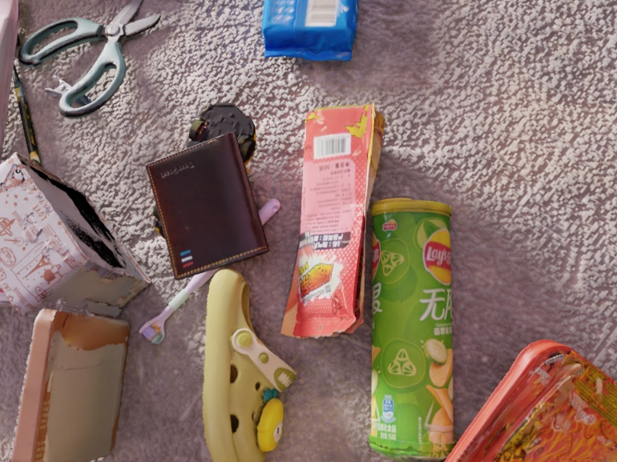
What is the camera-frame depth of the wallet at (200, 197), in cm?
70.6
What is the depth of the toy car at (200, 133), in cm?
74.0
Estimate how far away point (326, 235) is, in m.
0.630
